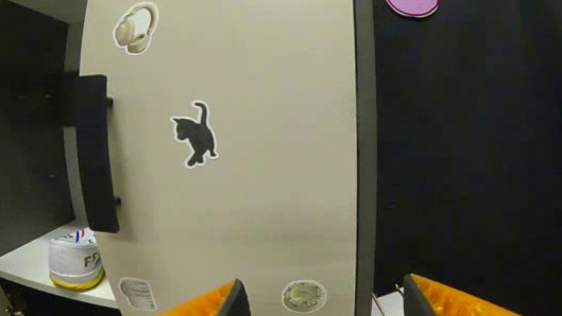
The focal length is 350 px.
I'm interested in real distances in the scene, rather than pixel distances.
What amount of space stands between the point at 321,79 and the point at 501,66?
793mm

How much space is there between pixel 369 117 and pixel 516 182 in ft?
2.644

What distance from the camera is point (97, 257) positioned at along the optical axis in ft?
1.156

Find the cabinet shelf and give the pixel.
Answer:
[23,266]

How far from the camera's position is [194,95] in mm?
272

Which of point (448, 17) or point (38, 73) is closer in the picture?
point (38, 73)

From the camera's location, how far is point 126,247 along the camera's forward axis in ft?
0.964

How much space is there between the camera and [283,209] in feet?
0.947

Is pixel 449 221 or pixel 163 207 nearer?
pixel 163 207

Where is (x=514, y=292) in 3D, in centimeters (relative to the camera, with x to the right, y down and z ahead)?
(74.1, 53.3, 83.6)

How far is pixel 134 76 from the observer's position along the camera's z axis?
0.269 m

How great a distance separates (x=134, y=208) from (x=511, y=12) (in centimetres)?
108.1

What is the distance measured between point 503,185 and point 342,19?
2.683 feet

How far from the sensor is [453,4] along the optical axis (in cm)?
75.6

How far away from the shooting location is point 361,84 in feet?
0.891

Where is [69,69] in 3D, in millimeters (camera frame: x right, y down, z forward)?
(-462, -198, 601)

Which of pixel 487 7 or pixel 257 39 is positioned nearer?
pixel 257 39

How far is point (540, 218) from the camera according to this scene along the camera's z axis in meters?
0.785
